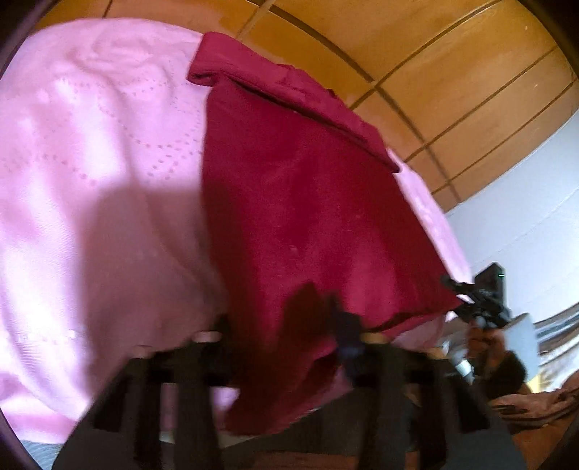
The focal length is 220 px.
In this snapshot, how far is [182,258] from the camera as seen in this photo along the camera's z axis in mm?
109

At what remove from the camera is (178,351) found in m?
0.069

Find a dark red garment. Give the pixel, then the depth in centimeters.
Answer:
(304, 203), 19.1 centimeters

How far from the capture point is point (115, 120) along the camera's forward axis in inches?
4.24

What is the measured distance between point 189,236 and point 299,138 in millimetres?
185

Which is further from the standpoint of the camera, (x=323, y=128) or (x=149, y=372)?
(x=323, y=128)

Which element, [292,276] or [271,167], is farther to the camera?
[271,167]

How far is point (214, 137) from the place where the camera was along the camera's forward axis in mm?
163

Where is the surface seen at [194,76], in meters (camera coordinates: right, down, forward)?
(-0.109, -0.191, 0.188)

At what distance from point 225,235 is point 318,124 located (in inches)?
10.18

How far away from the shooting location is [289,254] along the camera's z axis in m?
0.153

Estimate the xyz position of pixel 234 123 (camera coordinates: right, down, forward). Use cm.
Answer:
(-5.1, -11.0, 18.4)

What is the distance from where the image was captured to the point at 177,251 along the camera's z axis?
0.360 feet

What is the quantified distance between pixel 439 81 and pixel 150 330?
906mm

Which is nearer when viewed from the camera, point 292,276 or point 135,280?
point 135,280

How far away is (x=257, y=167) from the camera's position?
176 mm

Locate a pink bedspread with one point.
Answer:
(91, 181)

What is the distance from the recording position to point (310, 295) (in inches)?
5.58

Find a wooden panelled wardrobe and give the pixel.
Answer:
(416,65)

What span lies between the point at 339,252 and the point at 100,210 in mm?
176
